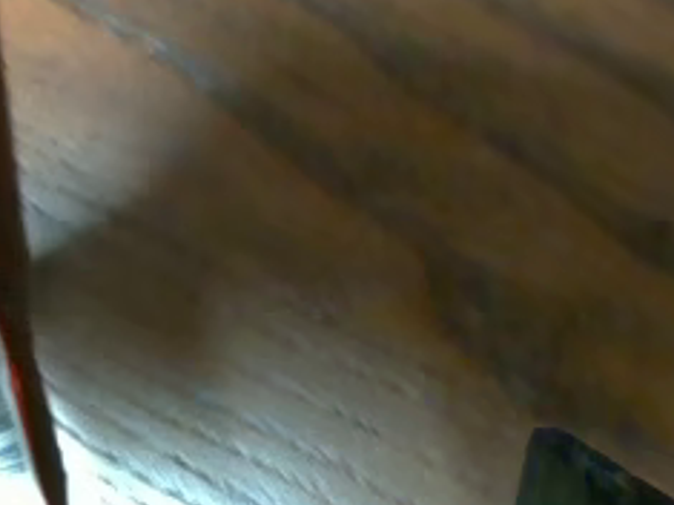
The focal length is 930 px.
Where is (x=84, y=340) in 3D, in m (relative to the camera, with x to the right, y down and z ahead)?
(-0.033, 0.011, 0.118)

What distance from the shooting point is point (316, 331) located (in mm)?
116

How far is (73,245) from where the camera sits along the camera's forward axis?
0.116 m

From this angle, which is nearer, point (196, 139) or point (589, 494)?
point (589, 494)

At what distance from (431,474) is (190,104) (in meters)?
0.053

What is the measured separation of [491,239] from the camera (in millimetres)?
114

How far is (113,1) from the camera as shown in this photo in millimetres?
111

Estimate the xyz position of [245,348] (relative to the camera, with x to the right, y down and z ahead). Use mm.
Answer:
(-12, 12, 117)

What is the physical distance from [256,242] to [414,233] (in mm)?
19

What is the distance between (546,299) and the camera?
0.114 meters

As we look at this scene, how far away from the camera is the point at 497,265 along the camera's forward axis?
0.114 metres

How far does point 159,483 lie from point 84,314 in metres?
0.024

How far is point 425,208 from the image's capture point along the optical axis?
0.113 m

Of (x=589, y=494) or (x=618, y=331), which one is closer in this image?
(x=589, y=494)

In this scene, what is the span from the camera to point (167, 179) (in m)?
0.114

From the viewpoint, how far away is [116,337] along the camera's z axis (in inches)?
4.65

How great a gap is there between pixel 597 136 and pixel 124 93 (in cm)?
5.5

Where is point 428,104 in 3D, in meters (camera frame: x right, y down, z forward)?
(0.010, -0.017, 0.111)

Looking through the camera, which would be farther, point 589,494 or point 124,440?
point 124,440
